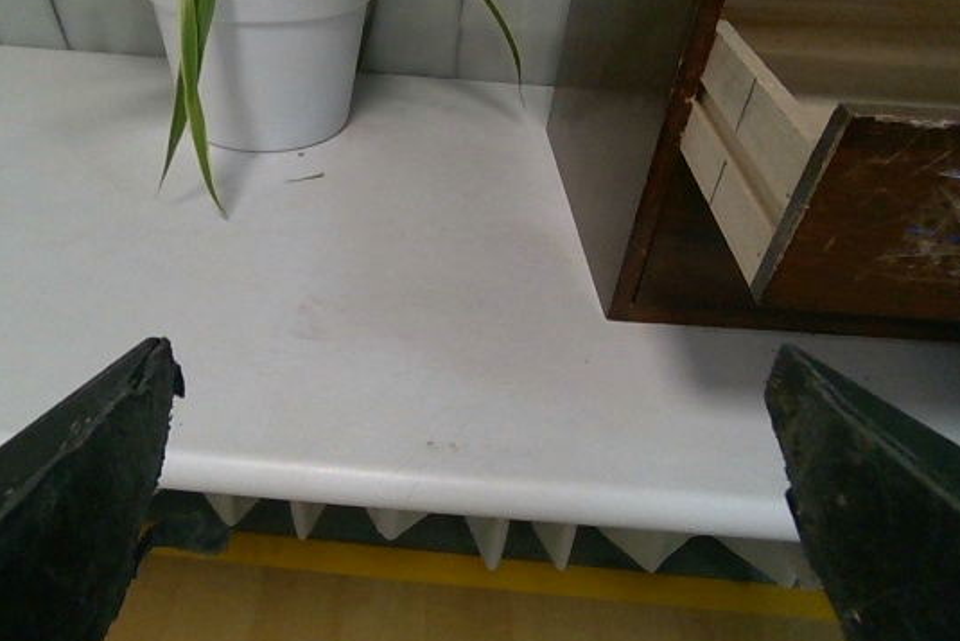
How far left or right should I steer the arm to line up with the drawer @ column 876, row 225 (metres)? Answer: Right by 0.143 metres
How far forward until the jaws are level with the drawer @ column 876, row 225 (metres)? Answer: About 0.119 metres
